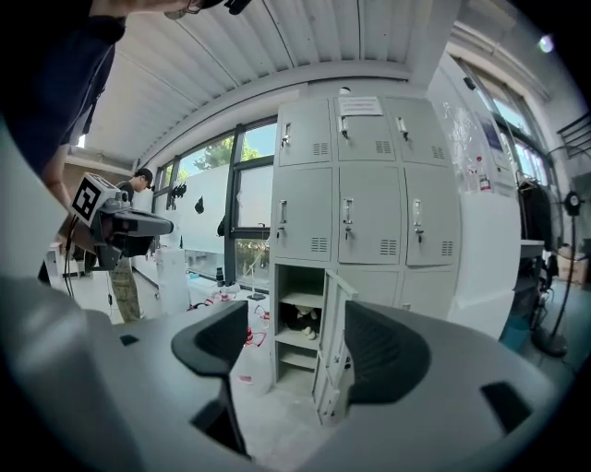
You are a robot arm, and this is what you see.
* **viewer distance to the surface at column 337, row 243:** 56.3 centimeters.
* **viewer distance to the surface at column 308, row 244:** 60.0 centimeters.
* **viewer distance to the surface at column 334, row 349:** 41.1 centimeters.
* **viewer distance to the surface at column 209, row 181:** 176.4 centimeters.
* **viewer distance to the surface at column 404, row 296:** 47.4 centimeters.
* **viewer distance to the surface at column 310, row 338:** 63.2 centimeters.
